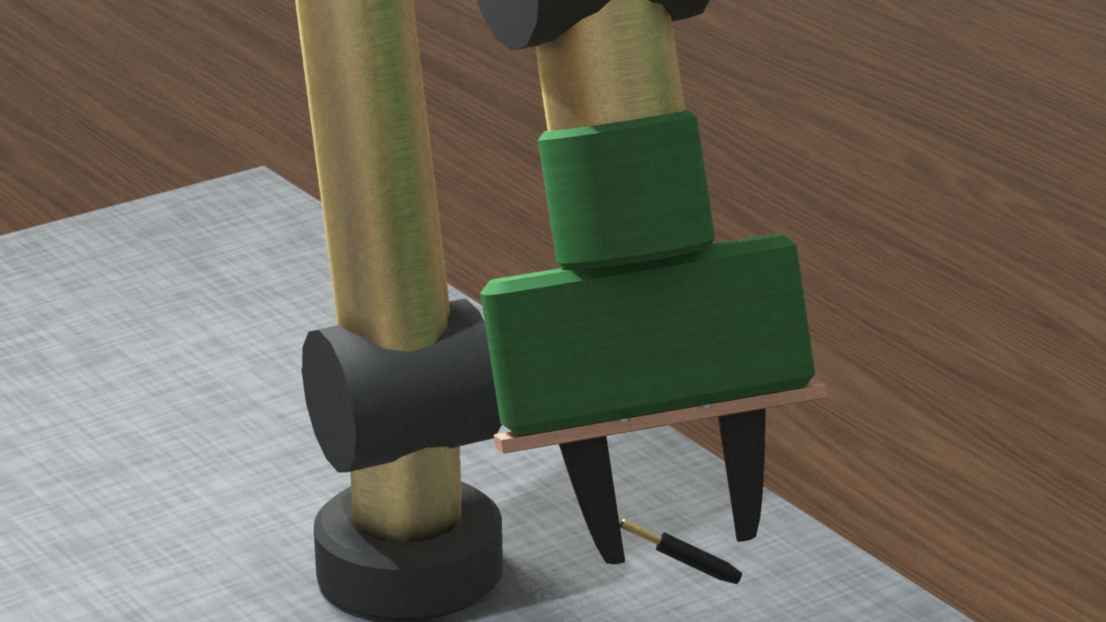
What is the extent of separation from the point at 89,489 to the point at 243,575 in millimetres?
128

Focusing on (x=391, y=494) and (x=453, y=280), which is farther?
(x=453, y=280)

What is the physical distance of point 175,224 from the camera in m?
1.984

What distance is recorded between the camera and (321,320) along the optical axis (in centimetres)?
185.6

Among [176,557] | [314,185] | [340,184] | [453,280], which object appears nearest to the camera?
[340,184]

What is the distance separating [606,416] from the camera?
1.252 meters

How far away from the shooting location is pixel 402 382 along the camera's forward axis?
150.5 cm

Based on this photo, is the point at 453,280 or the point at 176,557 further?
the point at 453,280

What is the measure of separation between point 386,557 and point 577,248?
341mm

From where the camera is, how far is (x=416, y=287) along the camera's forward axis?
4.943ft

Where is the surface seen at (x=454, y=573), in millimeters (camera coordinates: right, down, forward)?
(-48, 128, 1542)

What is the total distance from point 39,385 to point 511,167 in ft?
6.732

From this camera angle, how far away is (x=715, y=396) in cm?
125.9

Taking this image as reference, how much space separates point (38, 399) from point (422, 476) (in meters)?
0.326

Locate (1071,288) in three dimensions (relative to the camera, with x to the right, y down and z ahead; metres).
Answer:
(0.570, -0.024, 3.480)

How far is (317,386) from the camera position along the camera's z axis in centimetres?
153.8

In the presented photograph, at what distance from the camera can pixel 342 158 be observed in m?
1.490
